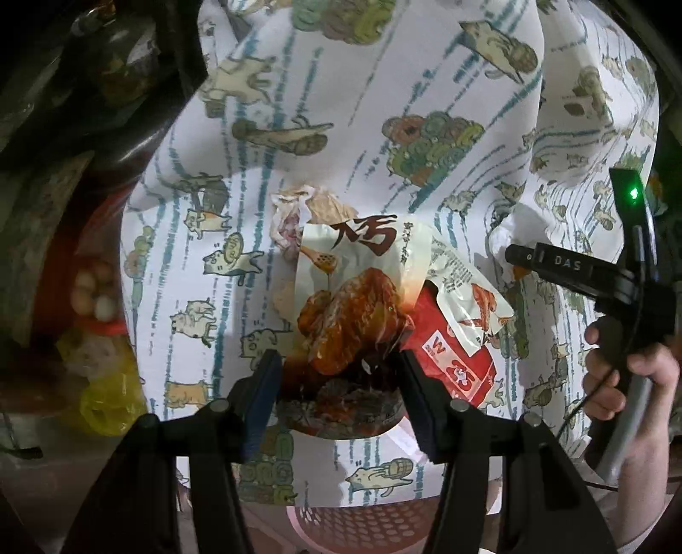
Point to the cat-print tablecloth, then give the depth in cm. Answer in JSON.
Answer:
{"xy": [204, 222], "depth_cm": 18.6}

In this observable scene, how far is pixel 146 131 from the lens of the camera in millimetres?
261

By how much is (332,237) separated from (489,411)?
204mm

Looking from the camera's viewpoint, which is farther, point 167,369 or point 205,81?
point 167,369

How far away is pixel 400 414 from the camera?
114mm

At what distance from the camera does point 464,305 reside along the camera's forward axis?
0.201 m

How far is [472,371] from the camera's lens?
0.184m

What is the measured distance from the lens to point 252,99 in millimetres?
93

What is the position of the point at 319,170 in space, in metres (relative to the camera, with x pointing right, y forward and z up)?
(-0.014, 0.174, 0.083)

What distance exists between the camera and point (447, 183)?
0.641 ft

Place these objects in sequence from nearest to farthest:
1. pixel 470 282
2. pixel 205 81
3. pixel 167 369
pixel 205 81 < pixel 167 369 < pixel 470 282

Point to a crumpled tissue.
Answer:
(294,217)

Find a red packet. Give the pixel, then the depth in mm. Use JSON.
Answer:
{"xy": [451, 362], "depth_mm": 184}

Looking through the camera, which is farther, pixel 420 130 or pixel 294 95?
pixel 420 130

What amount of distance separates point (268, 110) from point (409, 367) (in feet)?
0.432

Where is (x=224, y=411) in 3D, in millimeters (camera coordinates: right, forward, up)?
(-35, 68, -38)

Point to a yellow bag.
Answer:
(106, 396)

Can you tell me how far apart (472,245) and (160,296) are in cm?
29.5

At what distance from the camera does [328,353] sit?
0.106 m

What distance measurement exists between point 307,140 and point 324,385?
0.130 meters

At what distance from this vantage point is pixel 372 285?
0.362ft

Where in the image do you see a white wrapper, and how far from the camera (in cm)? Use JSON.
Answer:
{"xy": [464, 293], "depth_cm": 20.5}

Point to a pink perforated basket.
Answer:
[362, 529]
